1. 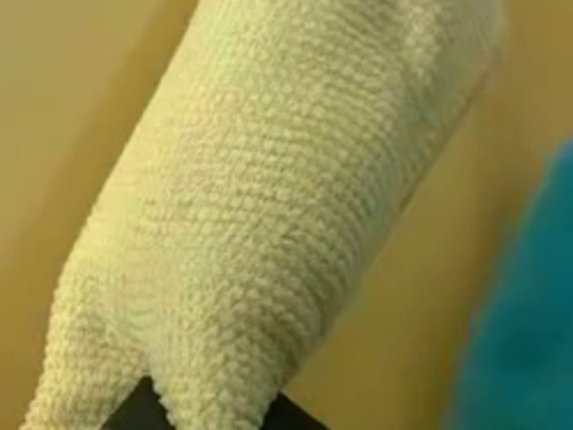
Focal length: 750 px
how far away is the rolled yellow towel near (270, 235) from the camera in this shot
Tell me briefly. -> Close to 9.3 centimetres.
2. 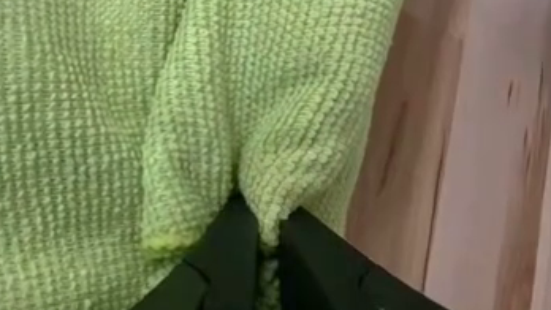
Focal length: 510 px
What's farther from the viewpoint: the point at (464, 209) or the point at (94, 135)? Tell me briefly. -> It would be the point at (464, 209).
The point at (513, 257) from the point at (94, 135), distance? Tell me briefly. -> They're about 12.0 centimetres apart.
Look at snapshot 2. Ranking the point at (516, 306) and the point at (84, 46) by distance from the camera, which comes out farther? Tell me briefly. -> Probably the point at (516, 306).
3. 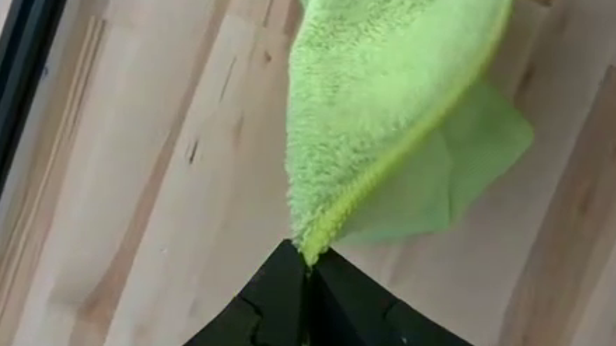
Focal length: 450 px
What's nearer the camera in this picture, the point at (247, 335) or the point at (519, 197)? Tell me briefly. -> Pretty sure it's the point at (247, 335).
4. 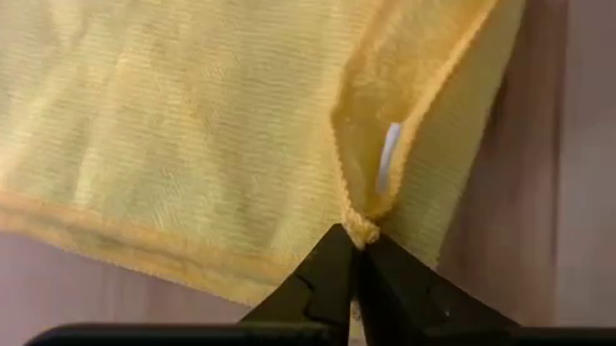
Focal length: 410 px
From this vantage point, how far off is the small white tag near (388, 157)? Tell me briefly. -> About 11.9 centimetres.
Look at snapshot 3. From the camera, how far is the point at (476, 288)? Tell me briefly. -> Depth: 27.7 centimetres.
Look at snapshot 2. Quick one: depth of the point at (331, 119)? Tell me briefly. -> Approximately 10.0 centimetres.
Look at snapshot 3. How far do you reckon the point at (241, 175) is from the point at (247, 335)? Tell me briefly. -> The distance is about 21.3 centimetres.
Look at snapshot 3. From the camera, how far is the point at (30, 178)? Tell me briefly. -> It's about 26.6 centimetres away.
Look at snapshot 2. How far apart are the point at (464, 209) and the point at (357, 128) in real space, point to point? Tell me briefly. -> About 5.5 centimetres.
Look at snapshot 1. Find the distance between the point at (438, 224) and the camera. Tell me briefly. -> It's roughly 18.9 centimetres from the lens.
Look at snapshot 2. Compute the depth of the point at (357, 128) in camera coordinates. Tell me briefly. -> Close to 10.4 centimetres.
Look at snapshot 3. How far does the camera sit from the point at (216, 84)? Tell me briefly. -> It's 26.8 centimetres away.
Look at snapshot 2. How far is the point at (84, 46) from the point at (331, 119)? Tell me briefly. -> Roughly 5.2 centimetres in a straight line.
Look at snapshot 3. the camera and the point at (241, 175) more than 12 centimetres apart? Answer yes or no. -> yes
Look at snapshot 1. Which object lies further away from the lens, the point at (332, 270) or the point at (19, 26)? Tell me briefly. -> The farther one is the point at (19, 26).
